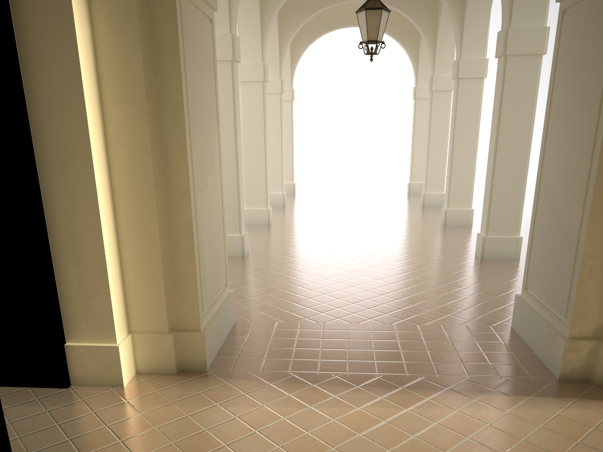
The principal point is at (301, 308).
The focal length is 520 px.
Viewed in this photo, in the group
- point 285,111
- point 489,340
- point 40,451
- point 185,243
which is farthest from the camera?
point 285,111

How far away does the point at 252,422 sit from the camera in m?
4.35

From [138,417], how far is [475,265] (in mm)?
7003

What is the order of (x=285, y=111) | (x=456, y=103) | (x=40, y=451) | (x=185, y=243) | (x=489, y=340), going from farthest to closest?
1. (x=285, y=111)
2. (x=456, y=103)
3. (x=489, y=340)
4. (x=185, y=243)
5. (x=40, y=451)

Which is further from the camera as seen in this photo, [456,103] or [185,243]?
[456,103]

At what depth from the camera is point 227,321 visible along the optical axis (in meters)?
6.24

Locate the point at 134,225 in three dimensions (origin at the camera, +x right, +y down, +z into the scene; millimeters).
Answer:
(-1563, -773, 4828)

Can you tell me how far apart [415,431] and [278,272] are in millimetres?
5306

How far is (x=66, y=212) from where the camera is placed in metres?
4.53

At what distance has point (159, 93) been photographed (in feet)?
14.9

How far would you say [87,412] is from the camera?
14.9ft

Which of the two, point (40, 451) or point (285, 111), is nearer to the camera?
point (40, 451)

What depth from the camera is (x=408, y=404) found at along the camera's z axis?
463 centimetres

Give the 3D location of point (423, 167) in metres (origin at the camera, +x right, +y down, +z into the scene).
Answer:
(4.85, -5.59, 20.47)

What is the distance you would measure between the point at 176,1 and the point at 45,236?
7.53 ft

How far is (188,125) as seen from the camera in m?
4.74

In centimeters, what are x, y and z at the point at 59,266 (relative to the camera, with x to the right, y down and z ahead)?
(-221, -38, 469)

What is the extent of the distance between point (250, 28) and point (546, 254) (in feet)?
32.7

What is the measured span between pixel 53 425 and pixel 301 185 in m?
21.4

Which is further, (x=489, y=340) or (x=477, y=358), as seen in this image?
(x=489, y=340)

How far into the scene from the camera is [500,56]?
8.99m

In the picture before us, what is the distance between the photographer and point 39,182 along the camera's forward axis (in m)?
4.44

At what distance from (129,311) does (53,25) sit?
2.51 meters
